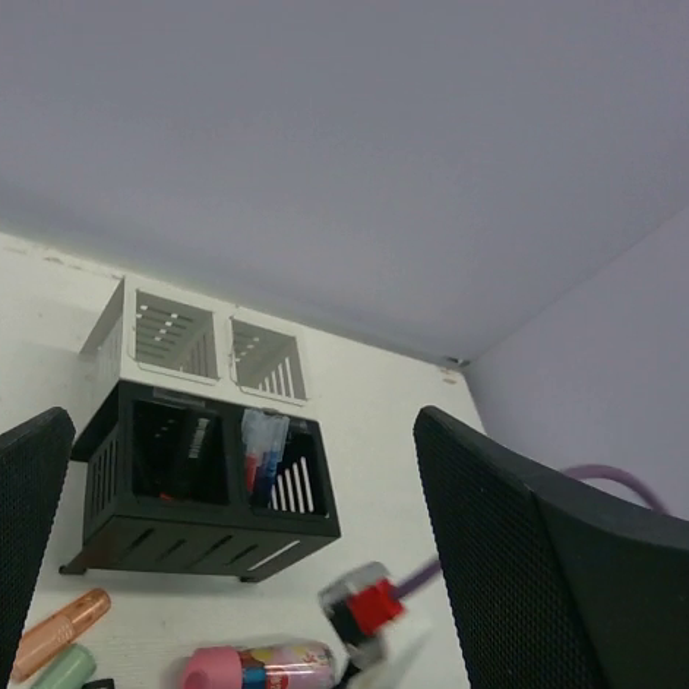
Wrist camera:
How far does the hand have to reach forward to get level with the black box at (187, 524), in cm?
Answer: Approximately 9.5 centimetres.
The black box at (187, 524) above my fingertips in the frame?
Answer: No.
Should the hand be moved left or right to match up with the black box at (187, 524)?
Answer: Left.
